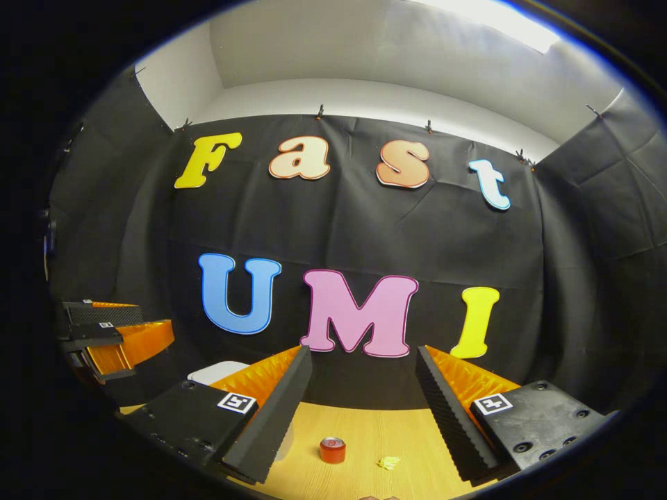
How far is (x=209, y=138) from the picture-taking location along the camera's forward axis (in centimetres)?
81.1

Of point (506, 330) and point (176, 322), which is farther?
point (176, 322)

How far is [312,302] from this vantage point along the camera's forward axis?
2.172ft

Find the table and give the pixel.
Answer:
(362, 431)

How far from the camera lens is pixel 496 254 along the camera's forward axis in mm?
633

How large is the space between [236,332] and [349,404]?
50.3cm

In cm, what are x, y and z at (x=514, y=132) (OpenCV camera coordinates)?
(121.1, -95.9, 93.3)

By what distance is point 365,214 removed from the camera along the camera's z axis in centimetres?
70.7

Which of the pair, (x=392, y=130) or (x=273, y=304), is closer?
(x=273, y=304)

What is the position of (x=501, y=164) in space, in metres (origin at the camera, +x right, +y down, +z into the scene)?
(0.791, -0.487, 0.762)

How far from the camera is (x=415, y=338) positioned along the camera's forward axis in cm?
60.6

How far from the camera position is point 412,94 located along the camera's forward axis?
1054 millimetres

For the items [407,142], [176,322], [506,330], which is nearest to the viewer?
[506,330]

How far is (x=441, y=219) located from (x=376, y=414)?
0.86 m

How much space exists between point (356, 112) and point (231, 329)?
1.32 m

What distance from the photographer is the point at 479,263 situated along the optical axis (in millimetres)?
631

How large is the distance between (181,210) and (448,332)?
1.09 metres

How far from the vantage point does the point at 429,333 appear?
1.979 feet
